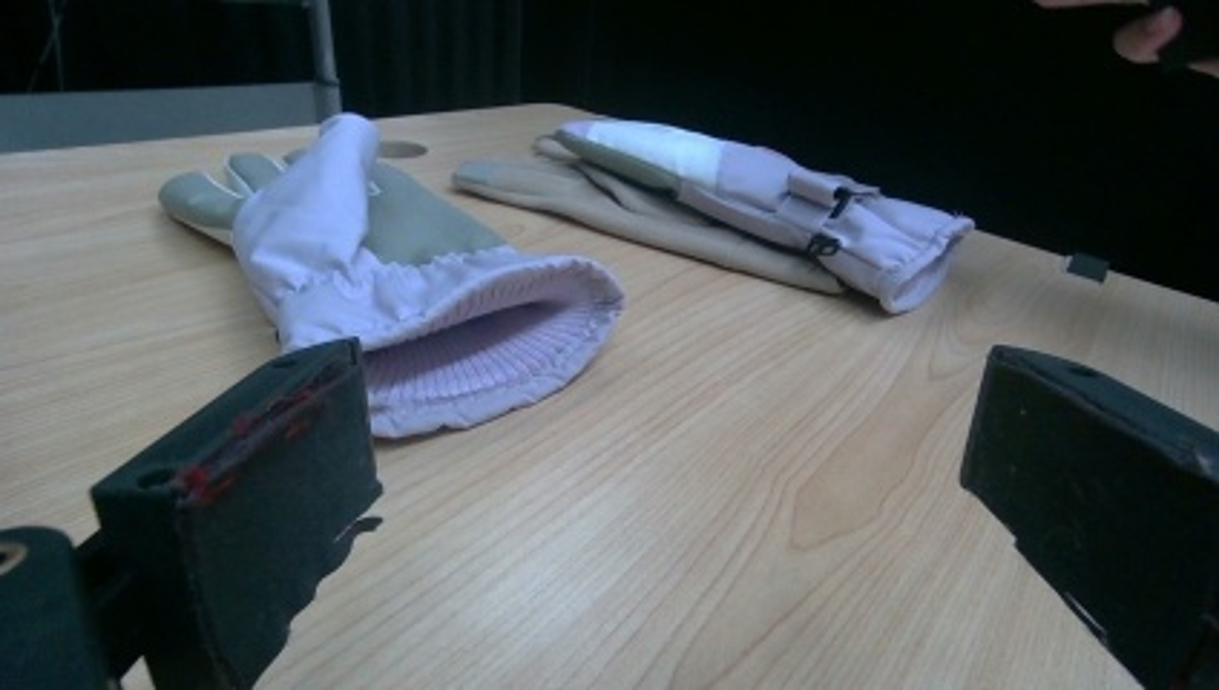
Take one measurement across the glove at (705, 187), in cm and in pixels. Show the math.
Actual size ≈ 24.1 cm
Endpoints: (555, 136), (944, 270)
Size in the image = sqrt((944 - 555)^2 + (270 - 136)^2) = 411 px
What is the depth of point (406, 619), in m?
0.14
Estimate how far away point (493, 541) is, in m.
0.16
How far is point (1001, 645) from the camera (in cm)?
15.3
